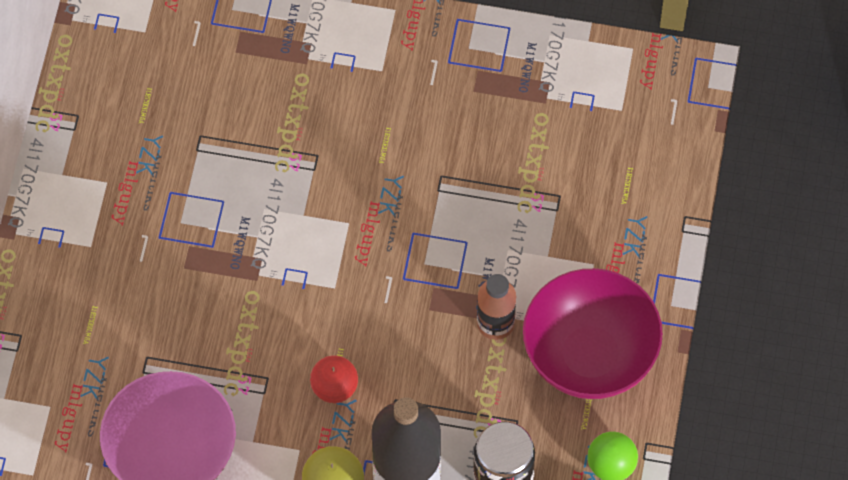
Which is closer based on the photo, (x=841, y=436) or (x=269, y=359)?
(x=269, y=359)

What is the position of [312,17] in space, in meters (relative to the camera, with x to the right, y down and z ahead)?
(-0.158, -0.316, 4.764)

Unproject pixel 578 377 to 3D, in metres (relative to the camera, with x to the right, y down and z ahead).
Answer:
(0.208, 0.185, 4.521)

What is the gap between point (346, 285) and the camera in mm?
4585

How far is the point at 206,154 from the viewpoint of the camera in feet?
15.326

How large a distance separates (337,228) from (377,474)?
0.448 metres

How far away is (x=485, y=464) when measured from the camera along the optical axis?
437.1 centimetres

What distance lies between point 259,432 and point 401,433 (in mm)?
356

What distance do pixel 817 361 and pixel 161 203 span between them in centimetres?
136.6

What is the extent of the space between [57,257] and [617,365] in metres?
0.781

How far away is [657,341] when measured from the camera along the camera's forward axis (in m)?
4.488

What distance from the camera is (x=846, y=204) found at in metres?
5.646

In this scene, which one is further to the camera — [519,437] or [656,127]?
[656,127]

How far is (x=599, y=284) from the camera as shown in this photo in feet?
14.885

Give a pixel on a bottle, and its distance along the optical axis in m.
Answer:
(496, 307), 4.465 m

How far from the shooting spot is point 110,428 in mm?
4447

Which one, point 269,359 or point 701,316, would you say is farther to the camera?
point 701,316

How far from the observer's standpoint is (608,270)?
14.814 feet
